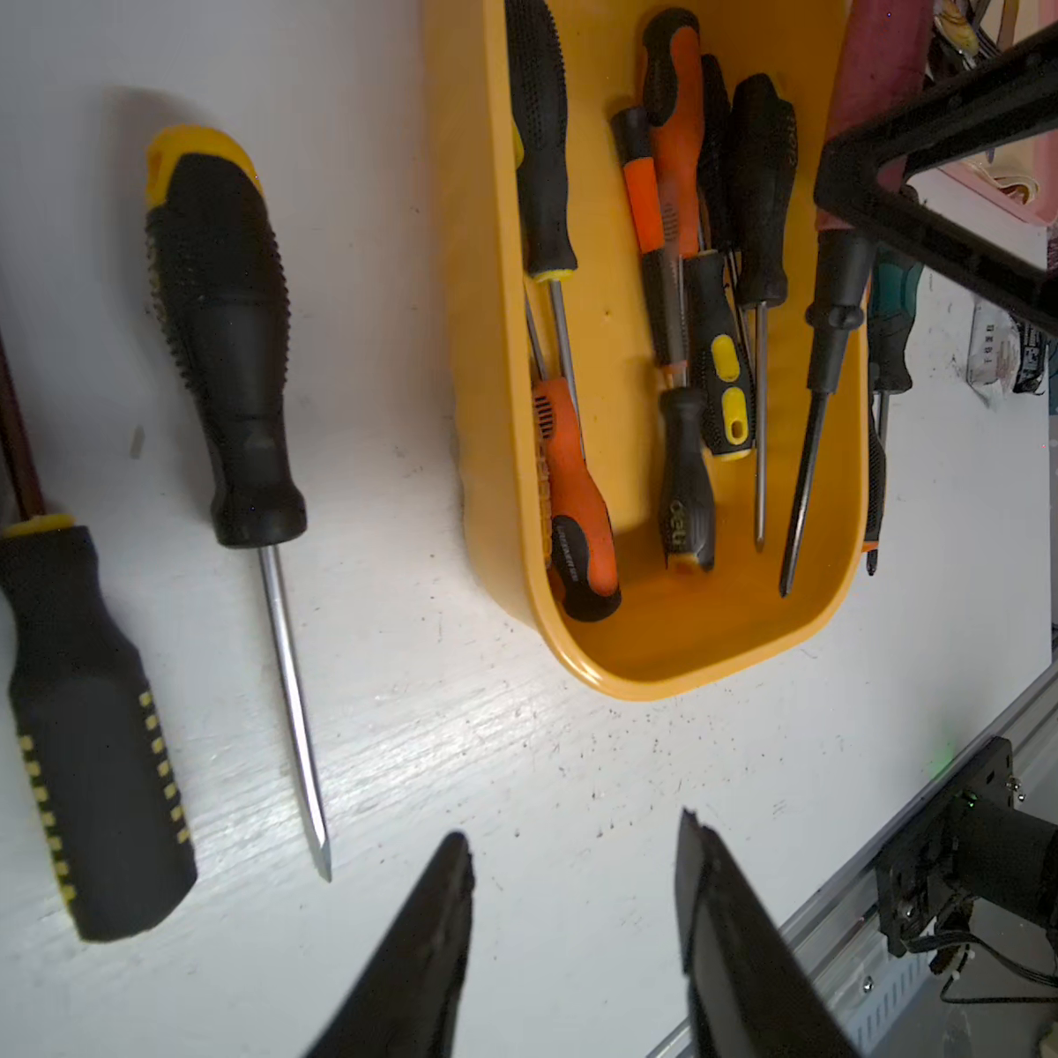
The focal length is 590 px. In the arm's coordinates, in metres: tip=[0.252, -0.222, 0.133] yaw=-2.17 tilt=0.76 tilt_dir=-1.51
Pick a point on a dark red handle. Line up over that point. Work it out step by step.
Dark red handle: pixel (877, 92)
Going straight down, the gripper lands at: (354, 679)
Error right in the picture: about 0.093 m
Error up in the picture: about 0.147 m
Picture right, in the arm's axes = (cos(yaw), sin(yaw)) = (cos(-2.17), sin(-2.17)) = (-0.564, -0.826)
Picture up, in the arm's axes = (-sin(yaw), cos(yaw)) = (0.826, -0.564)
Move = error right * picture right + error up * picture up = 0.093 * (-0.564, -0.826) + 0.147 * (0.826, -0.564) = (0.069, -0.160) m
Target = tip + move = (0.252, -0.222) + (0.069, -0.160) = (0.321, -0.382) m
Distance to move = sqrt(0.069^2 + (-0.160)^2) = 0.174 m
Already lined up (within 0.02 m)? 0.174 >= 0.02, so no
